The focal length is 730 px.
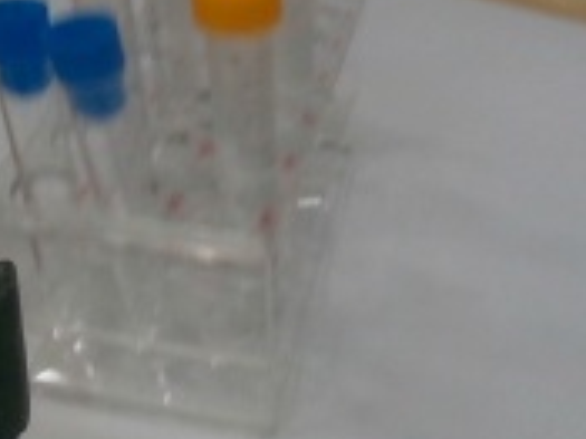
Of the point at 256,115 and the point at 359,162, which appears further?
the point at 359,162

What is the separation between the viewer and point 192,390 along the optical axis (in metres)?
0.205

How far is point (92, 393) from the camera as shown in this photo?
0.708ft

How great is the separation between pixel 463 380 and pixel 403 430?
0.029m

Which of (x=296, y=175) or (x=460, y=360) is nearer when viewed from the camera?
(x=296, y=175)

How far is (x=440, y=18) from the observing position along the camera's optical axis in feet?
1.429

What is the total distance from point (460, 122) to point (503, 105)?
0.097ft

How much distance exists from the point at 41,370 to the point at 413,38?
0.938 ft

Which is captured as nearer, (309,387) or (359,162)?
(309,387)

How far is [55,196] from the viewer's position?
0.606ft

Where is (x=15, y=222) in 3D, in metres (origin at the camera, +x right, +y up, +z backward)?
(-0.067, -0.001, -0.178)

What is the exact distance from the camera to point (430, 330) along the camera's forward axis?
0.245 m

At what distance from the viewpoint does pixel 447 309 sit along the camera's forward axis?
0.253 m

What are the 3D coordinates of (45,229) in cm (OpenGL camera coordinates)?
(-6.0, -0.3, -17.7)

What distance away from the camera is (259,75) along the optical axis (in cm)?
17.6

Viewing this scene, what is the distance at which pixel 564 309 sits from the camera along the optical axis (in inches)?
9.96

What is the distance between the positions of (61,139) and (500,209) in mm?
182
